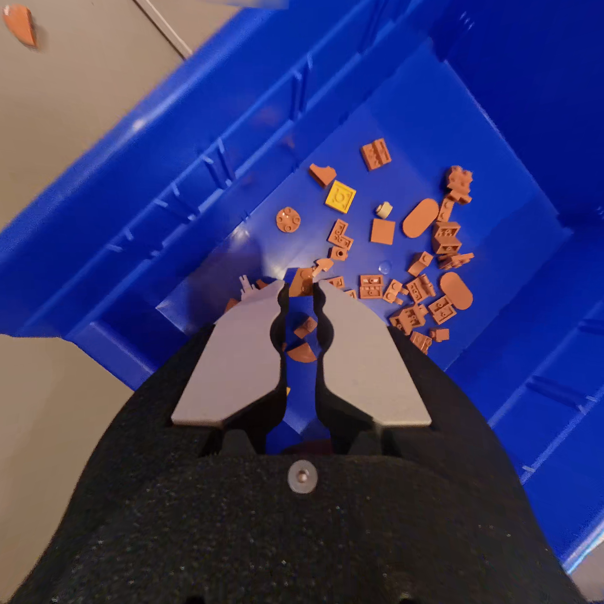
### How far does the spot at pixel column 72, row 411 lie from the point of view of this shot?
16.5 cm

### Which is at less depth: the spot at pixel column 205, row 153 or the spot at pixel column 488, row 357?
the spot at pixel column 205, row 153

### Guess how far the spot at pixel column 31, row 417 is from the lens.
16.2 cm

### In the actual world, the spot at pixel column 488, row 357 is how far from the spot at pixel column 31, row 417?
30.5 cm

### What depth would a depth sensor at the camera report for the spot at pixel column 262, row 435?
7.5 cm

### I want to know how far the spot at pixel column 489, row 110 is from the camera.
17.9 cm

